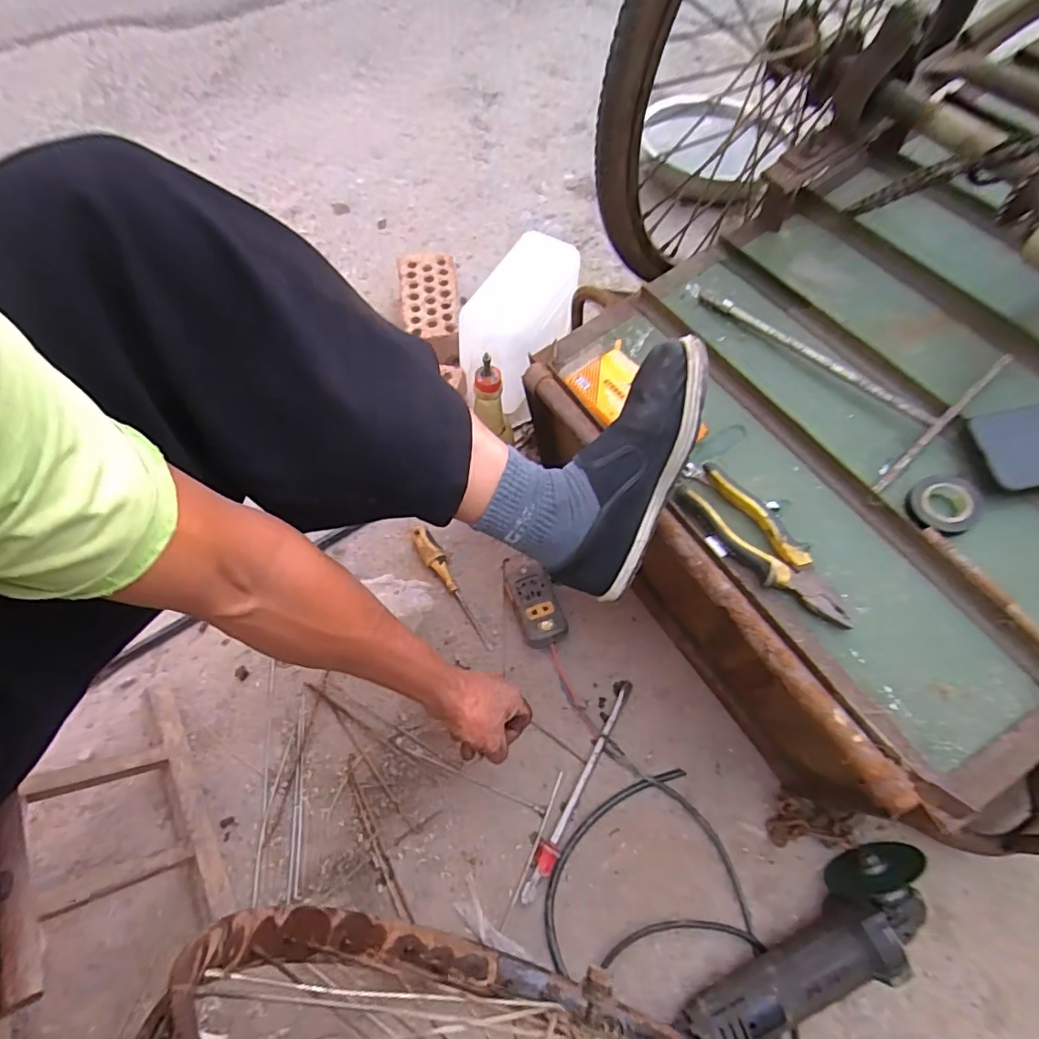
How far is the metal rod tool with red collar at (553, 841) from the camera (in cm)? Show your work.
Edges: (623, 680), (524, 904)
True size across the line of sight ≈ 30.0 cm
Size in pixels = √((623 − 524)² + (904 − 680)²) = 245 px
Focal length ≈ 550 px
Depth = focal length × true size / size in pixels = 550 × 30.0 / 245 = 67.3 cm
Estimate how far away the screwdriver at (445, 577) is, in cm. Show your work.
Edges: (411, 534), (491, 646)
True size across the line of sight ≈ 19.9 cm
Size in pixels = √((491 − 411)² + (646 − 534)²) = 138 px
Depth = focal length × true size / size in pixels = 550 × 19.9 / 138 = 79.3 cm
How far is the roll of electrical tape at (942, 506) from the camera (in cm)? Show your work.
Edges: (905, 506), (980, 506)
True size across the line of sight ≈ 7.1 cm
Size in pixels = 980 − 905 = 75 px
Depth = focal length × true size / size in pixels = 550 × 7.1 / 75 = 52.1 cm
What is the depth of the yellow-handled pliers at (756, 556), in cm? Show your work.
Edges: (679, 486), (853, 626)
True size across the line of sight ≈ 21.3 cm
Size in pixels = √((853 − 679)² + (626 − 486)²) = 223 px
Depth = focal length × true size / size in pixels = 550 × 21.3 / 223 = 52.5 cm
